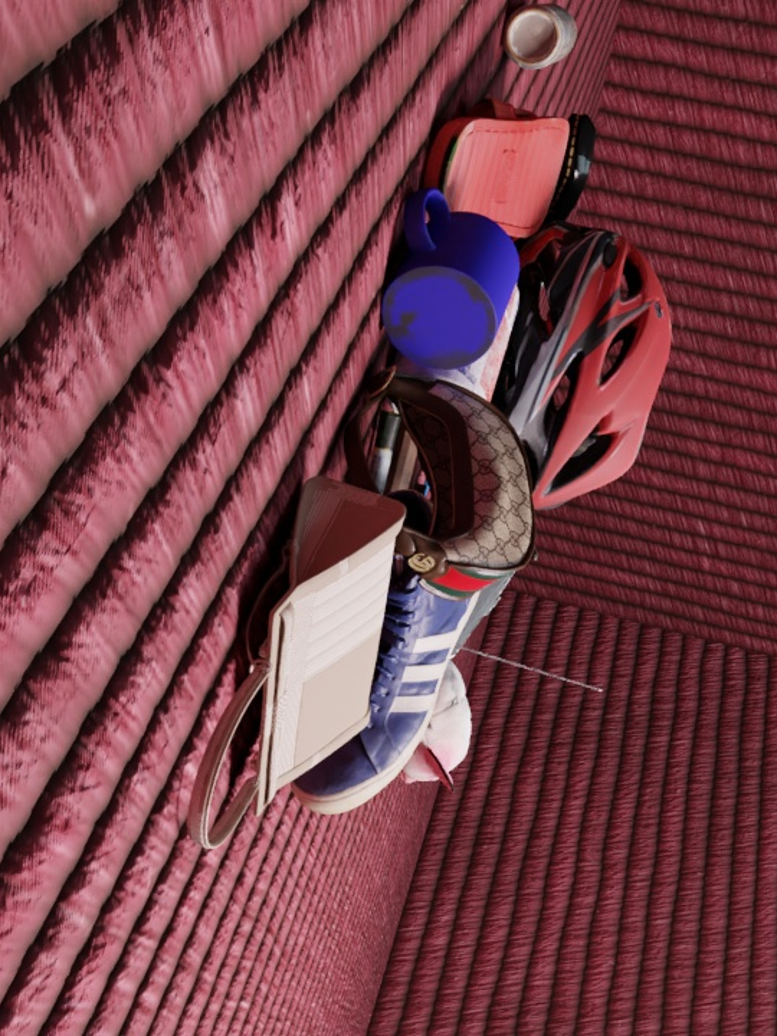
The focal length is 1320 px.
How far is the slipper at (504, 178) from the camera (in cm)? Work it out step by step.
Opposite edges: (431, 144), (557, 187)
Actual span parallel to the image plane ≈ 10.3 cm
Apparent span = sqrt((557 - 431)^2 + (187 - 144)^2) = 133 px
Depth = focal length * actual span / apparent span = 1320 * 10.3 / 133 = 102.2 cm
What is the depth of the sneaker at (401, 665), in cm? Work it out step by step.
Opposite edges: (419, 553), (305, 808)
Actual span parallel to the image plane ≈ 19.8 cm
Apparent span = sqrt((419 - 305)^2 + (808 - 553)^2) = 279 px
Depth = focal length * actual span / apparent span = 1320 * 19.8 / 279 = 93.7 cm
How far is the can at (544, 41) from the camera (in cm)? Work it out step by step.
Opposite edges: (503, 37), (576, 37)
Actual span parallel to the image plane ≈ 6.6 cm
Apparent span = 576 - 503 = 73 px
Depth = focal length * actual span / apparent span = 1320 * 6.6 / 73 = 119.3 cm
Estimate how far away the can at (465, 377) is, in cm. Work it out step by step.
Opposite edges: (518, 288), (483, 399)
Actual span parallel to the image plane ≈ 8.9 cm
Apparent span = sqrt((518 - 483)^2 + (399 - 288)^2) = 116 px
Depth = focal length * actual span / apparent span = 1320 * 8.9 / 116 = 101.3 cm
